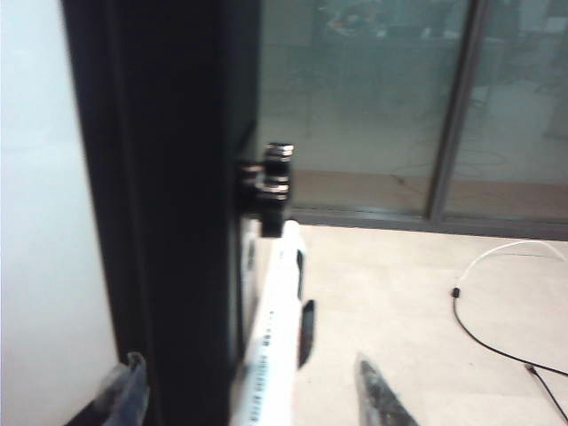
- fingertip-to-black clip seen at [271, 186] lateral offset: right: 5 mm
- vertical aim offset for the black clip seen at [271, 186], gripper frame: up: 41 mm
- axial distance tip to the pen seen at [275, 328]: 15 mm
- tool tip to the black clip seen at [271, 186] along axis: 15 mm
- left/right shift for the pen seen at [275, 328]: right: 5 mm
